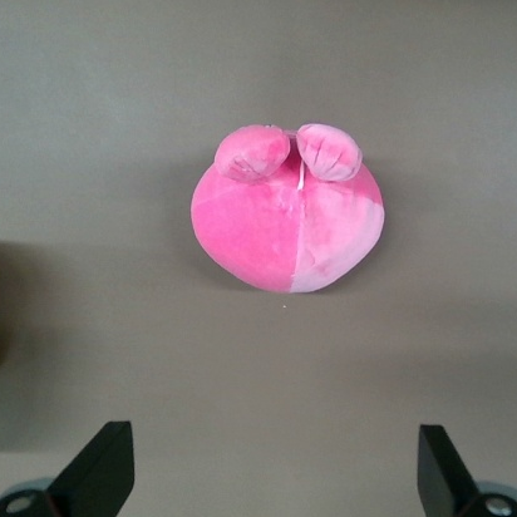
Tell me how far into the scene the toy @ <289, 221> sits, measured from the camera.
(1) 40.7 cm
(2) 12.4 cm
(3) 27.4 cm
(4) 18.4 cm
(1) 40.7 cm
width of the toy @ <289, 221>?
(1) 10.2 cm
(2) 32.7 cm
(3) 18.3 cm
(3) 18.3 cm
